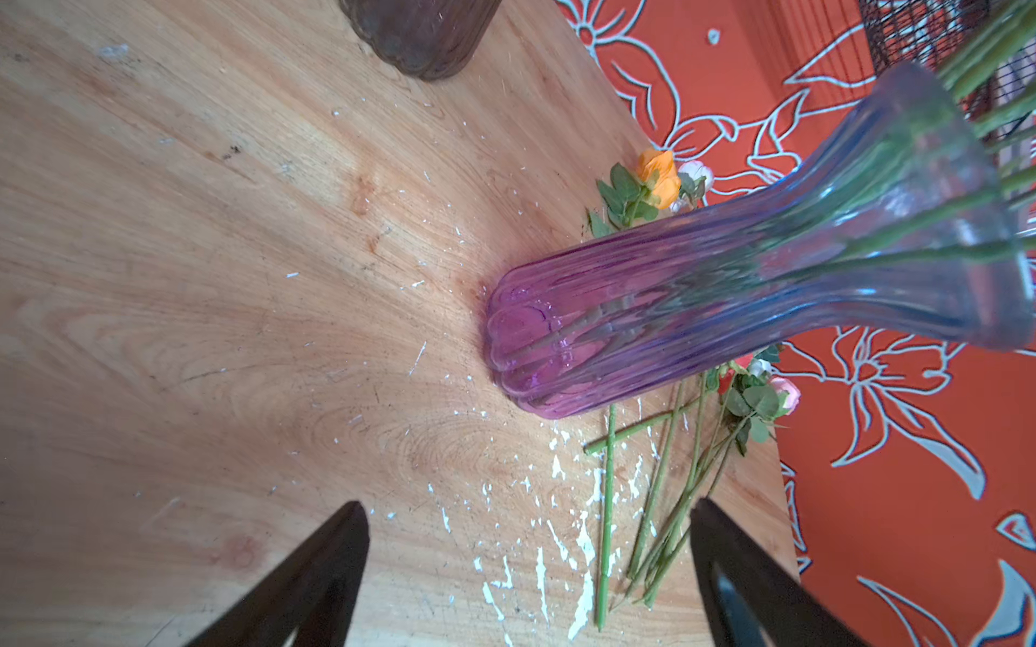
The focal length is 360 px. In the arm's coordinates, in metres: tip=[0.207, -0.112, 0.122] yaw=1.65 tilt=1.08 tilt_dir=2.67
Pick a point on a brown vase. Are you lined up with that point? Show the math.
Brown vase: at (422, 34)
Going straight down, the gripper lands at: (352, 499)
Offset right in the image ≈ -0.011 m (as if seen from straight overhead; perspective puts the point's pixel right of the landing spot)
Offset up in the image ≈ 0.256 m
Image right, in the arm's axes = (cos(yaw), sin(yaw)) = (cos(1.65), sin(1.65)) = (-0.079, 0.997)
Image up, in the arm's axes = (-sin(yaw), cos(yaw)) = (-0.997, -0.079)
Move = offset right × image right + offset up × image up = -0.011 × (-0.079, 0.997) + 0.256 × (-0.997, -0.079) = (-0.254, -0.031) m
New position = tip + move = (0.207, -0.112) + (-0.254, -0.031) = (-0.047, -0.143) m
Distance to move = √((-0.254)² + (-0.031)²) = 0.256 m
Lined up (within 0.02 m)? 0.256 ≥ 0.02, so no
